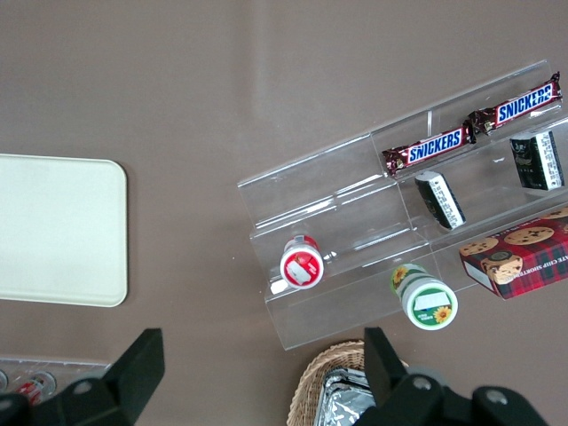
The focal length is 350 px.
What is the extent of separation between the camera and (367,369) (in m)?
0.134

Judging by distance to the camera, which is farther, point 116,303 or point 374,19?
point 116,303

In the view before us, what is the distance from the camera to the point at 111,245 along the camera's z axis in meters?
0.595

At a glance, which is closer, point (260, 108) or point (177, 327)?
point (260, 108)

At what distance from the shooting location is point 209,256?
0.588m

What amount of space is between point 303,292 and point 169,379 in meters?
0.310

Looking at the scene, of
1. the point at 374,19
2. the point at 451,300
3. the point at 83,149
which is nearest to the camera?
the point at 451,300

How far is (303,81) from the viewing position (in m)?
0.539

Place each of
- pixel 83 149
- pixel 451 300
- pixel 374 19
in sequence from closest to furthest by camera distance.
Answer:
pixel 451 300 < pixel 374 19 < pixel 83 149

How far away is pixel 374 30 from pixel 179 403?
69.8 cm

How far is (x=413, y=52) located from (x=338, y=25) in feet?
0.388

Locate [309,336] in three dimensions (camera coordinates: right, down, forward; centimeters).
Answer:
(2.8, 17.7, 49.4)

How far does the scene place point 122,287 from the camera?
603mm

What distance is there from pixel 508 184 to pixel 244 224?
415 millimetres

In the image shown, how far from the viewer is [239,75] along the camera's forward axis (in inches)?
21.41

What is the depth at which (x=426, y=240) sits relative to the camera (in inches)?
19.64

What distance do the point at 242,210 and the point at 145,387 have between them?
0.452 meters

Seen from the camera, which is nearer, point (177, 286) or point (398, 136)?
point (398, 136)

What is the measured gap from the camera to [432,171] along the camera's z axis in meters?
0.460

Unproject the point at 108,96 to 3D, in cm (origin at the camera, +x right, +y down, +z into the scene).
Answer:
(-28.8, -18.2, 56.4)

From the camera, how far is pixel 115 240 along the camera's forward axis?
1.949 ft

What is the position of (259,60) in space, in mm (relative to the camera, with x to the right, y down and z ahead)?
(-46, -228, 538)

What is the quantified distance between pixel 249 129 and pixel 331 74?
0.150 meters
